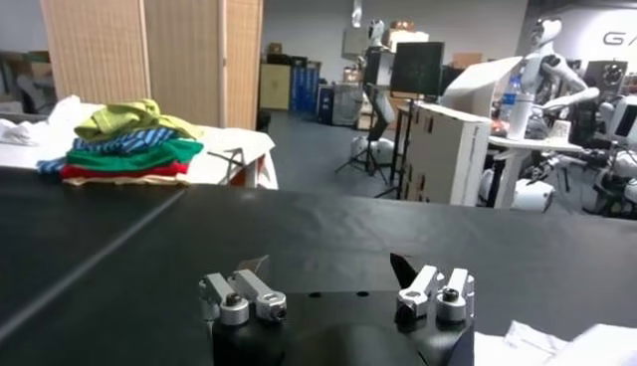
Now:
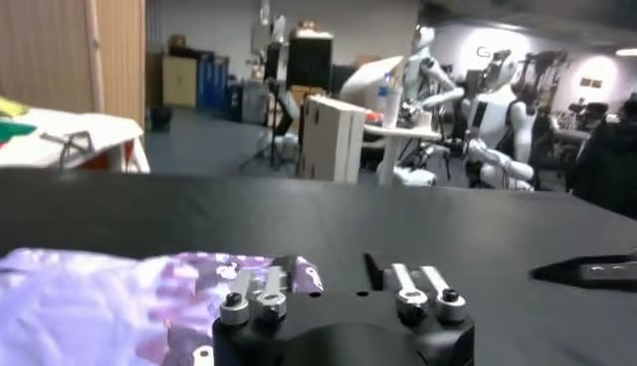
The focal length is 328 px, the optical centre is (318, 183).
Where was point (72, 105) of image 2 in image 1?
[203, 117]
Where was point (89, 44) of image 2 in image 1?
[219, 62]
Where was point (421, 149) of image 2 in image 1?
[542, 159]
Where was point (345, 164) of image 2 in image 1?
[465, 179]
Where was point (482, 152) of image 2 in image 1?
[634, 167]
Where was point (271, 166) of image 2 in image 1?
[366, 171]
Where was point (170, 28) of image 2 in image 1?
[268, 37]
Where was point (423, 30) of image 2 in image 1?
[546, 23]
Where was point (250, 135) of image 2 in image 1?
[343, 139]
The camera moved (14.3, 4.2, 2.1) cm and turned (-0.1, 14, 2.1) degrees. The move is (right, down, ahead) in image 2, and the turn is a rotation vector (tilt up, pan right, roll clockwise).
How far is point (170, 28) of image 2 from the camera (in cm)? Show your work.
Match in image 1: (268, 37)
Lens distortion: small
Without the rotation = (268, 37) rotated by (0.1, -14, -2.1) degrees = (175, 29)
Shift in x = 175 − 170 = 5 px, too small to triangulate
Depth by eye ≈ 700.3 cm
